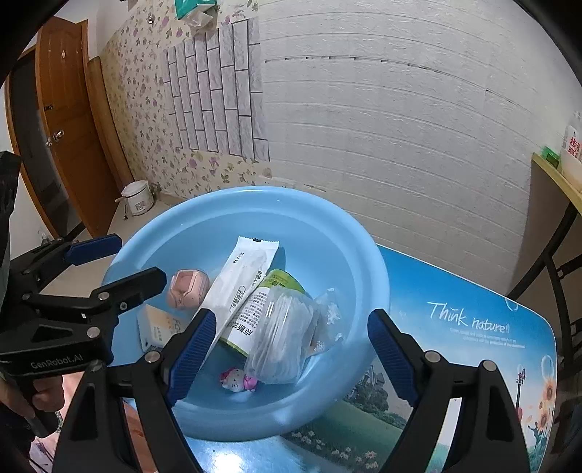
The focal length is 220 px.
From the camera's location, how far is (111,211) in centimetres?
149.5

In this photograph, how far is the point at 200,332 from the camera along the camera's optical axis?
9.1cm

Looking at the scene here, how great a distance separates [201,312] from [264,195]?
0.183 metres

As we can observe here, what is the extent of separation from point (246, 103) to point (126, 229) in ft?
4.447

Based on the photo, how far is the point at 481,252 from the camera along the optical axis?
0.586 m

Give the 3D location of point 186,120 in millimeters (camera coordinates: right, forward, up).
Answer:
(-534, 900, 652)

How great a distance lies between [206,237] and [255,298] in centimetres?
11.3

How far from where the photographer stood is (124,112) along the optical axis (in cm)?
110.5

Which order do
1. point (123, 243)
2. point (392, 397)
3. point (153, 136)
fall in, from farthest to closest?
point (123, 243) → point (153, 136) → point (392, 397)

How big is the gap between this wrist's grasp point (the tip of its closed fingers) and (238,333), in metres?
0.076

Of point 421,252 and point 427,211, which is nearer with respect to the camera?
point 427,211

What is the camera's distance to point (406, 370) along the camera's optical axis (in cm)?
6.7

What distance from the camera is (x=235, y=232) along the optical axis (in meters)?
0.274

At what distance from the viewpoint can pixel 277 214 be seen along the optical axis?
26.0cm

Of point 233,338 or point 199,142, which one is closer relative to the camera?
point 233,338

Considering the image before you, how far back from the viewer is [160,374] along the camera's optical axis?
61 mm

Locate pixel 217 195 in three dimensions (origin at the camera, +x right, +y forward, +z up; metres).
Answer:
(-0.092, 0.258, 0.067)

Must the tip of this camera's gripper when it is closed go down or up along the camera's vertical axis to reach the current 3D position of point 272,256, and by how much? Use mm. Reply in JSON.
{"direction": "up", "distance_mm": 28}

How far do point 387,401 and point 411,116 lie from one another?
2.138 feet

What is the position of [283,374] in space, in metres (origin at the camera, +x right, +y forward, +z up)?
(-0.006, 0.155, -0.099)

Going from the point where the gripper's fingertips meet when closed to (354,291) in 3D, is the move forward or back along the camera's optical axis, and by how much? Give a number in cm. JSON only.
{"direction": "forward", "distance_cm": 4.9}

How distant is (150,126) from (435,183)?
157.0 centimetres

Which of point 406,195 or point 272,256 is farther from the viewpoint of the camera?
point 406,195

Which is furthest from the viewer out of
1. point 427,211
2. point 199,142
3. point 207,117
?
point 199,142

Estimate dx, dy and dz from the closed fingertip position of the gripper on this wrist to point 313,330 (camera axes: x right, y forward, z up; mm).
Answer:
(18, 58, -36)

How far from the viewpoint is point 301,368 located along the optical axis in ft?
0.546

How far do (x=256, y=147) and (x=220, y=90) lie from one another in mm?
303
